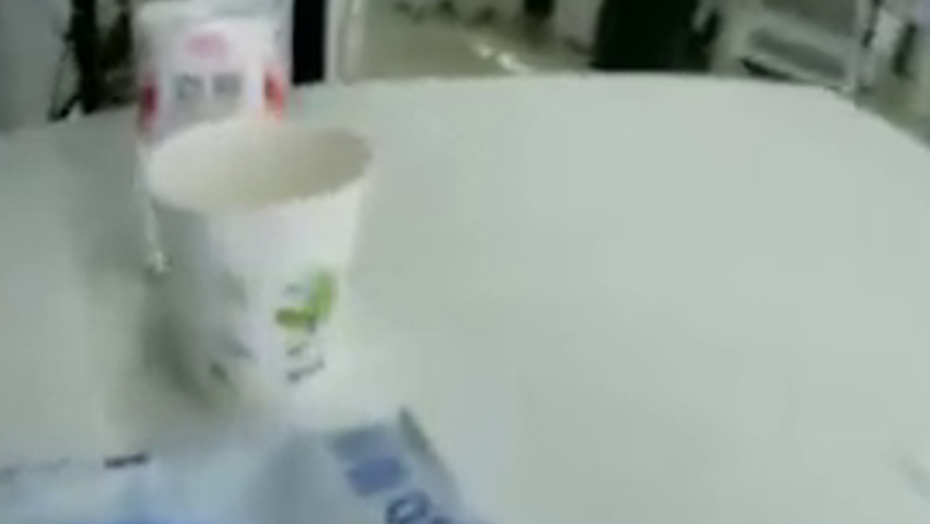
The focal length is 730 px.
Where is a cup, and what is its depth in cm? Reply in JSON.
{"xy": [266, 163], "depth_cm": 24.1}
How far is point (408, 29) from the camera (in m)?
3.931
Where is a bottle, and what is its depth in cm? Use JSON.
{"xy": [211, 43], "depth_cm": 23.5}
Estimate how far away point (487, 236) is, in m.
0.351
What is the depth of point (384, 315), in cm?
29.2
